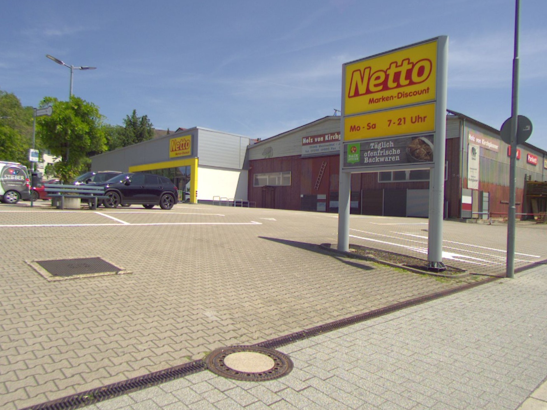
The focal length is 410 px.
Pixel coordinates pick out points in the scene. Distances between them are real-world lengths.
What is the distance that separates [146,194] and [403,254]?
1157cm

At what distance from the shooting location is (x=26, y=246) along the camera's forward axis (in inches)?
277

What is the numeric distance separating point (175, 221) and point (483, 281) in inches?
314

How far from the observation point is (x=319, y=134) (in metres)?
35.6

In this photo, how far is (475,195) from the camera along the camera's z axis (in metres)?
28.4

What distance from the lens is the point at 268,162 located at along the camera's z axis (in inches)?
1576

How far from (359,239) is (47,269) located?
8953mm

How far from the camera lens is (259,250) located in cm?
884

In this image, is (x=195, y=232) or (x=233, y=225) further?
(x=233, y=225)

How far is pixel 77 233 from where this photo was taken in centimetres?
857

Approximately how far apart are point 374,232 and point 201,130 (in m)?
26.4

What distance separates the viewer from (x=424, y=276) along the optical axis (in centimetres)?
797

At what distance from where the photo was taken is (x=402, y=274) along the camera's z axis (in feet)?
26.5

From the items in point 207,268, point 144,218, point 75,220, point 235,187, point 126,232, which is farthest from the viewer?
point 235,187

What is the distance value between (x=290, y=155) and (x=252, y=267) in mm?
31380

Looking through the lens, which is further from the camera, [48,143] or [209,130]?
[209,130]

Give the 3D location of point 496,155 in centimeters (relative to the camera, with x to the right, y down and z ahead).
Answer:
(1649, -355, 3190)

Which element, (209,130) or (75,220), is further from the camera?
(209,130)

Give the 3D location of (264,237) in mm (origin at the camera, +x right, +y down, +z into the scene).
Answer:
(-266, 832, 10749)

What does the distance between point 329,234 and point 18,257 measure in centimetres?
873

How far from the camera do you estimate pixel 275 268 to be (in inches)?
292

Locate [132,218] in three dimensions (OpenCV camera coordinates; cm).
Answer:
(-414, 38, 1162)

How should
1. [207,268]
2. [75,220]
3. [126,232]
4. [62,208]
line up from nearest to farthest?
[207,268]
[126,232]
[75,220]
[62,208]
